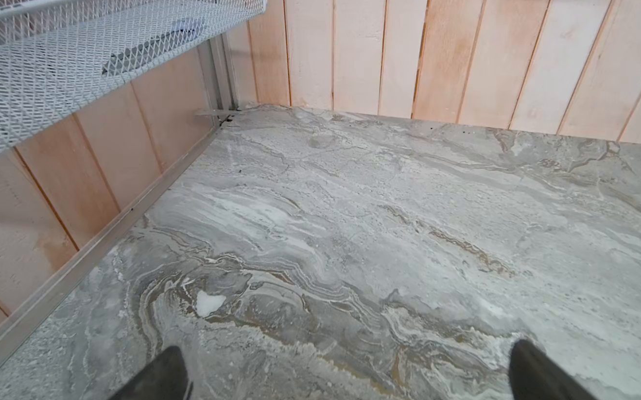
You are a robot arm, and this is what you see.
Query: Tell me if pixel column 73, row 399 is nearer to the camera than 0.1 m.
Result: No
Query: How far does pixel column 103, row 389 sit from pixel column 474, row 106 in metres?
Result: 0.445 m
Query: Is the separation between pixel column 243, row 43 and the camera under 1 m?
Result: Yes
